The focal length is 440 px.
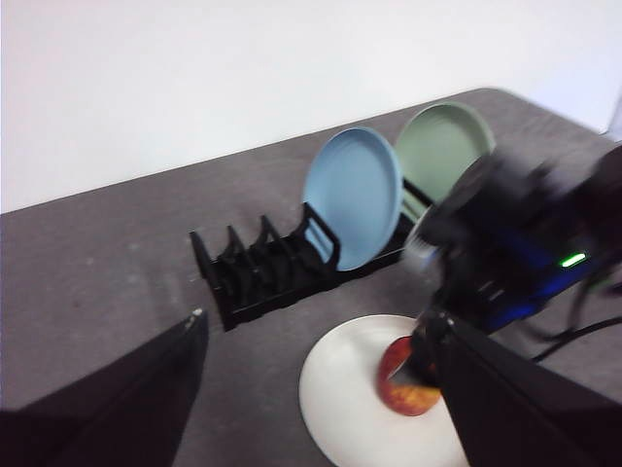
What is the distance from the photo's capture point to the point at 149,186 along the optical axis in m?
0.83

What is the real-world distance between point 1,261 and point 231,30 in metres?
0.53

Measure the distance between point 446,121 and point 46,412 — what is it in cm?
65.8

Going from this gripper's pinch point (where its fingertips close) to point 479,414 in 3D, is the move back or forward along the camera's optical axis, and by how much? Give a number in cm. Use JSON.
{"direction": "back", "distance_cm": 3.2}

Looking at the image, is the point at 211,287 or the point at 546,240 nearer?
the point at 546,240

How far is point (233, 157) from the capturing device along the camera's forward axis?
90.5cm

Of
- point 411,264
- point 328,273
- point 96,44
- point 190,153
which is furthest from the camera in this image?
point 190,153

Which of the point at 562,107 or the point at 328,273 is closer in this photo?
the point at 328,273

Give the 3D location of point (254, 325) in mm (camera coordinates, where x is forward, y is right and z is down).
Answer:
(575, -84, 119)

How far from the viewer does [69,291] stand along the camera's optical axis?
62.3 centimetres

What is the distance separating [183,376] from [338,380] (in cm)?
42.0

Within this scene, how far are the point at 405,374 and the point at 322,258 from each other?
9.67 inches

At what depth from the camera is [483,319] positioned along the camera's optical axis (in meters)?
0.35

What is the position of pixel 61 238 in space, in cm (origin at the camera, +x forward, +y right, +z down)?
(71.1, -41.1, 0.7)

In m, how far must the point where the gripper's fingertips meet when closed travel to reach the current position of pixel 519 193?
0.23

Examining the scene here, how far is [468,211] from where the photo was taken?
1.082ft

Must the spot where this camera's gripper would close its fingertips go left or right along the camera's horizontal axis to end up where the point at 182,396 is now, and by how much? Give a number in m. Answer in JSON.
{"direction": "left", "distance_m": 0.034}

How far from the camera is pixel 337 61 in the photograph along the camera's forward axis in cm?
90.8

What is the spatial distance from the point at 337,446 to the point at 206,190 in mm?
520

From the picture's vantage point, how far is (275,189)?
2.658ft

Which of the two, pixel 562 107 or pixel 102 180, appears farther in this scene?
pixel 562 107

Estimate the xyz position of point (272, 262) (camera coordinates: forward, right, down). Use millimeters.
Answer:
(628, -65, 40)

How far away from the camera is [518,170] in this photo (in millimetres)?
317

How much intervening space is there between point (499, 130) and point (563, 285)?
71.2cm

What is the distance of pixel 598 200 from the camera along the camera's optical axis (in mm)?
290

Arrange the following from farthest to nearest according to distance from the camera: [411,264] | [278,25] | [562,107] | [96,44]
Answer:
[562,107] → [278,25] → [96,44] → [411,264]

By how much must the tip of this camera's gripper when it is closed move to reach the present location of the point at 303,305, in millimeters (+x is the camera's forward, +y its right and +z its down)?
(466, -20, 71)
